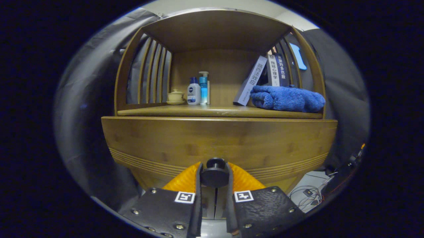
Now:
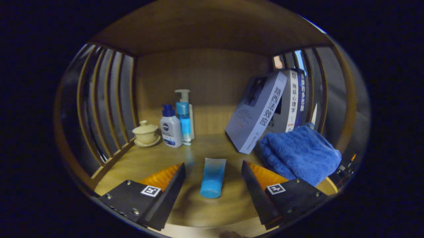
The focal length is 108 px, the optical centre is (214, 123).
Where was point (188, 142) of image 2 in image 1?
[205, 104]
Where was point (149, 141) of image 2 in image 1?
[177, 100]
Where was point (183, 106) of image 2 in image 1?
[203, 78]
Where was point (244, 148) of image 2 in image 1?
[241, 100]
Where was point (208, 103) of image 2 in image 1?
[221, 82]
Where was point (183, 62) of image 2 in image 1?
[205, 57]
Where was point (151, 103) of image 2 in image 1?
[182, 81]
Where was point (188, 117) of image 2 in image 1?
[206, 87]
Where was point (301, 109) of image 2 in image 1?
[282, 77]
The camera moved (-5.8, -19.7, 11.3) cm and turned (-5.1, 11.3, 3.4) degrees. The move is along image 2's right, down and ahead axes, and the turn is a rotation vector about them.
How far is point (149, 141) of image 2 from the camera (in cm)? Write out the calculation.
Same point in image 1: (177, 100)
Lens distortion: too large to triangulate
Depth ≈ 27.0 cm
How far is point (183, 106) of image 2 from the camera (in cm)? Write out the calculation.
Same point in image 1: (203, 78)
Lens distortion: too large to triangulate
Depth ≈ 26.8 cm
